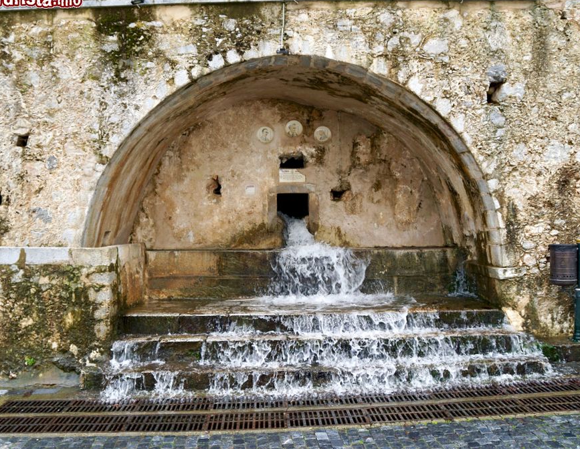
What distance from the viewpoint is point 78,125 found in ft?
16.8

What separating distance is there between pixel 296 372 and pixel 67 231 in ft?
9.00

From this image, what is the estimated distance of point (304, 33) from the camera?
5.17 m

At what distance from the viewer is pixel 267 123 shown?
722 centimetres

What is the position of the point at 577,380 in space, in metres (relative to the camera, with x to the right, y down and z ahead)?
(2.73, 1.48, 4.74)

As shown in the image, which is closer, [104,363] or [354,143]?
[104,363]

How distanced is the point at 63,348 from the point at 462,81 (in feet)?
16.4

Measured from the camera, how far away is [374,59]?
17.2 feet

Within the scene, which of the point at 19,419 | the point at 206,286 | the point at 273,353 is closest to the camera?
the point at 19,419

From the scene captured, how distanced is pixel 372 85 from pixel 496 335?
117 inches

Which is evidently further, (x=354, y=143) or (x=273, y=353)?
(x=354, y=143)

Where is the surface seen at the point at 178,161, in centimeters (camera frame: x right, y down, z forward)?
(-158, -90, 705)

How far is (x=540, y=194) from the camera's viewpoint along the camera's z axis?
5.46 meters

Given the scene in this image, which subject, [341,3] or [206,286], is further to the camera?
[206,286]

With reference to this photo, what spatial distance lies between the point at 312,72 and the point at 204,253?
2.77m

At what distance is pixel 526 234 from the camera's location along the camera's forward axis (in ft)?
17.9

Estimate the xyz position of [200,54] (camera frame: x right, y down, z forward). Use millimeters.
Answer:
(-924, -1750, 5132)

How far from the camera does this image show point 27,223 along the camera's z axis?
16.8 ft

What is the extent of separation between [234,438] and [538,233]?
12.8ft

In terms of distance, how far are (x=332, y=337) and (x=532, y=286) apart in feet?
7.65

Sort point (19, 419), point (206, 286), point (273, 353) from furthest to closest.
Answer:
point (206, 286) → point (273, 353) → point (19, 419)

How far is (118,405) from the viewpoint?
4.37m

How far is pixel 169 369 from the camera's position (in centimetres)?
470
